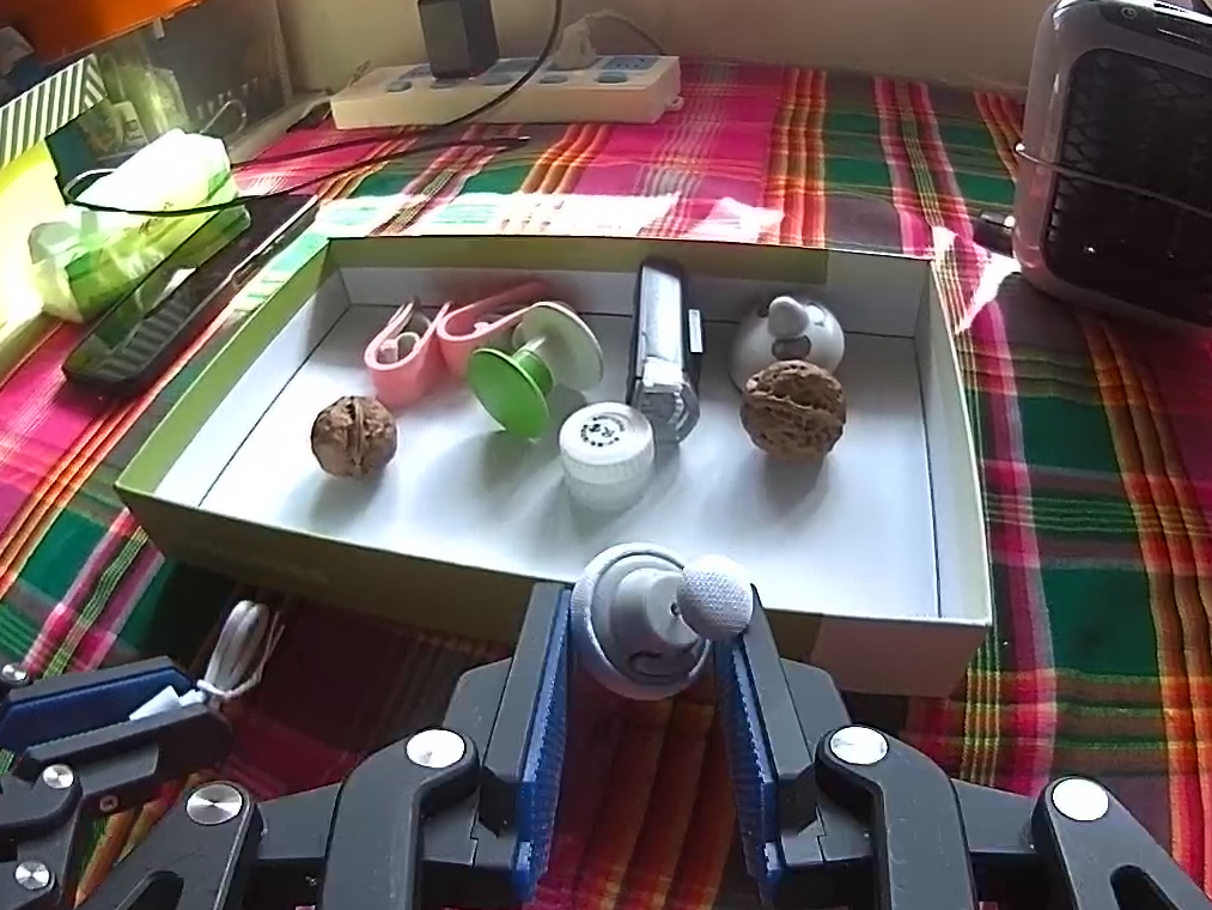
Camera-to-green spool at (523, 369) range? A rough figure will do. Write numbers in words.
Twenty-two centimetres
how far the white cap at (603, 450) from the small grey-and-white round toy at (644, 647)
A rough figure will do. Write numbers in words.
Ten centimetres
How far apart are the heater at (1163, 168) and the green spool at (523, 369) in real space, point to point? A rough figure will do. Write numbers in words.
Twenty-four centimetres
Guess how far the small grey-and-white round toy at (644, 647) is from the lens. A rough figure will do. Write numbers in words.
Eleven centimetres
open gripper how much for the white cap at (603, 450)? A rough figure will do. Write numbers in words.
Three centimetres
